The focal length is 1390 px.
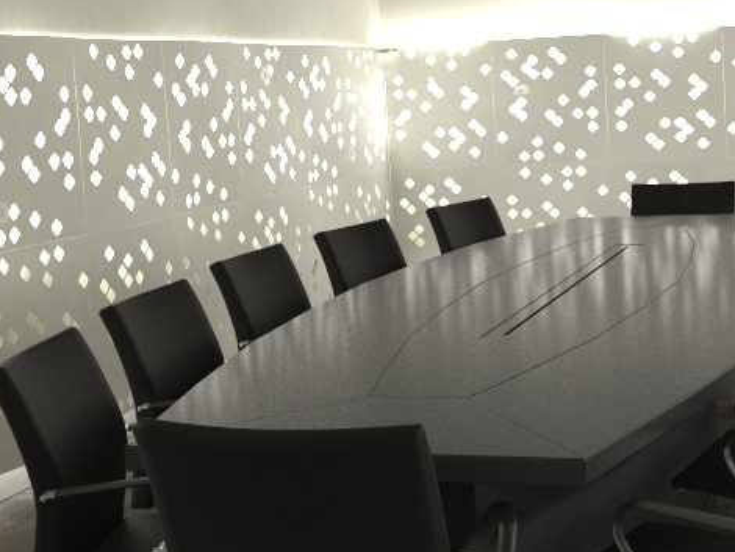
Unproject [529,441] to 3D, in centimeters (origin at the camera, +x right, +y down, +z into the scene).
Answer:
(24, 25, 206)

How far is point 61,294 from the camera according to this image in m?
4.56

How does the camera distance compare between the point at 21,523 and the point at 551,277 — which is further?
the point at 21,523

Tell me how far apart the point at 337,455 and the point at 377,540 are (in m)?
0.14

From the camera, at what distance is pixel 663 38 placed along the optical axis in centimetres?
684

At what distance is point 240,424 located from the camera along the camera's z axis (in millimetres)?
2292

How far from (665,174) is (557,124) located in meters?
0.66

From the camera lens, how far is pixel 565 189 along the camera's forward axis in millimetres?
7124

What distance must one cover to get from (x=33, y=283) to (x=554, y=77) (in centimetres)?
345

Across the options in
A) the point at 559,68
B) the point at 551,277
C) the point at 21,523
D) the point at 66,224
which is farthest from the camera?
the point at 559,68

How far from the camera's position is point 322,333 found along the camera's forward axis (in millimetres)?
3092

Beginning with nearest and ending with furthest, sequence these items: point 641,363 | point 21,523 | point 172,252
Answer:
point 641,363, point 21,523, point 172,252

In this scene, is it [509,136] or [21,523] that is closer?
[21,523]

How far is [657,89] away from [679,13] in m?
0.42

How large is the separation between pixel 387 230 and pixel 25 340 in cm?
120

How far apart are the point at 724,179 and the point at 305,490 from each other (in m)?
5.36

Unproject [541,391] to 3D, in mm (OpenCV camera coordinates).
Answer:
(300, 199, 2379)

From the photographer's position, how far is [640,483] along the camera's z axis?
2.94 m

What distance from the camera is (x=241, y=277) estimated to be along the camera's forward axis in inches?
150

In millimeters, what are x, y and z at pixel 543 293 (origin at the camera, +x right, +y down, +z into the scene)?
(443, 43, 3472)

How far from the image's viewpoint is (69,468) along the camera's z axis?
8.23ft

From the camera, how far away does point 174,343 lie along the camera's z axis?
10.7ft

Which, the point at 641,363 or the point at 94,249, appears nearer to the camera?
the point at 641,363
